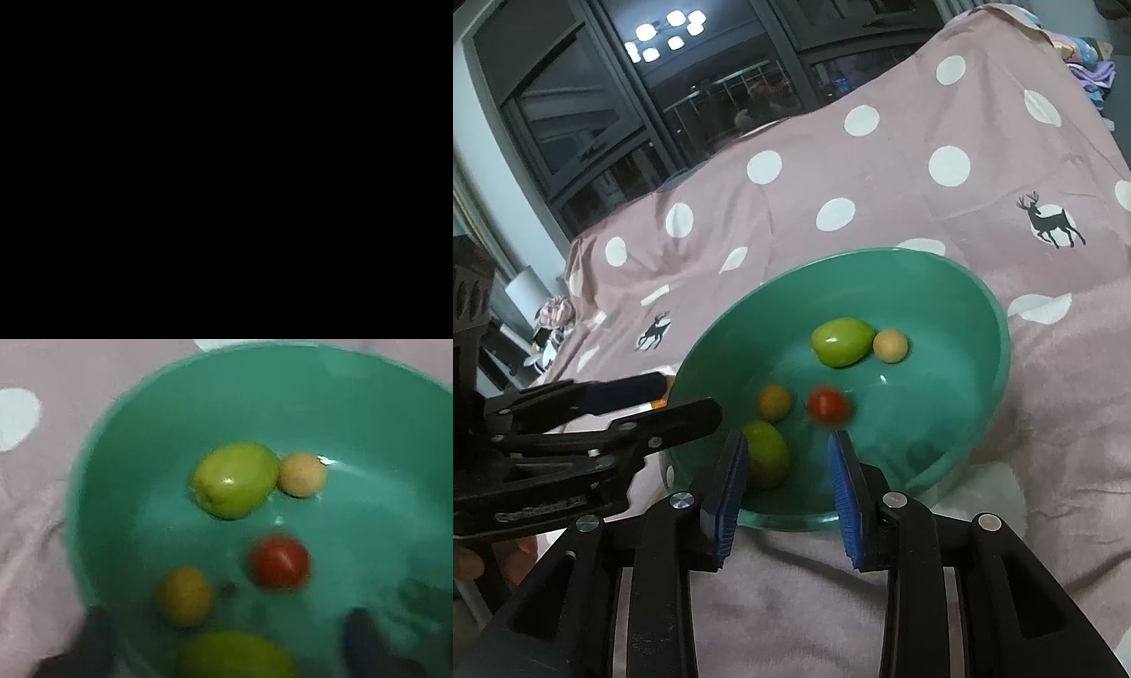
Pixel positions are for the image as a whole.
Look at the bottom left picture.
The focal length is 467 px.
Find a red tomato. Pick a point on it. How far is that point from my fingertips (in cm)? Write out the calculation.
Where the fingertips would meet: at (234, 621), depth ≈ 13.1 cm
Red tomato: at (278, 562), depth ≈ 21.8 cm
Forward = object depth - fingertip depth = 21.8 - 13.1 = 8.7 cm
Right of the fingertips ≈ 2.1 cm
Down from the fingertips ≈ -0.5 cm
Total distance = sqrt(forward^2 + right^2 + down^2) = sqrt(8.7^2 + 2.1^2 + (-0.5)^2) = 9.0 cm
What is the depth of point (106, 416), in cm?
19.1
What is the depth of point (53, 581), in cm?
19.5
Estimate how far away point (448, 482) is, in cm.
24.2
